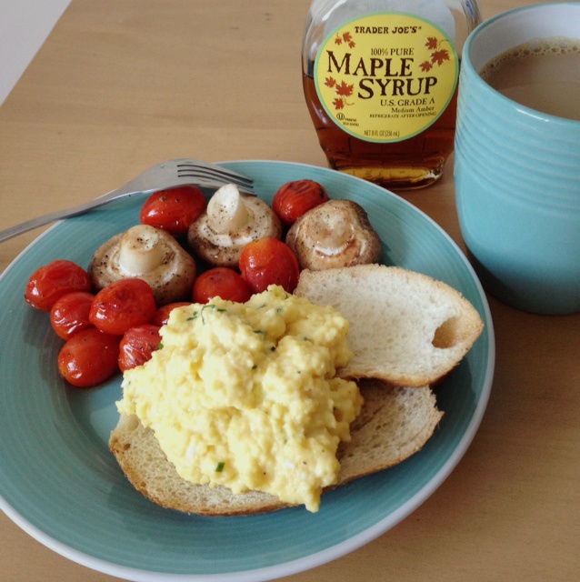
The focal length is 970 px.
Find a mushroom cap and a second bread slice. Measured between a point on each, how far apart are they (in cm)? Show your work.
Mushroom cap: at (145, 263), depth ≈ 42.7 cm
Second bread slice: at (396, 321), depth ≈ 39.9 cm
Offset across the image ≈ 11.0 cm
Depth offset = 42.7 - 39.9 = 2.8 cm
Distance = √(offset across the image² + depth offset²) = √(11.0² + 2.8²) = 11.4 cm
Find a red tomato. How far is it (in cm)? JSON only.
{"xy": [55, 283], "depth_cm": 42.1}
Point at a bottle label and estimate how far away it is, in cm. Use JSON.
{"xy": [386, 75], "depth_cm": 44.1}
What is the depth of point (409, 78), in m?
0.442
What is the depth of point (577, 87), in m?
0.383
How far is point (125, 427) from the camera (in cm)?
37.6
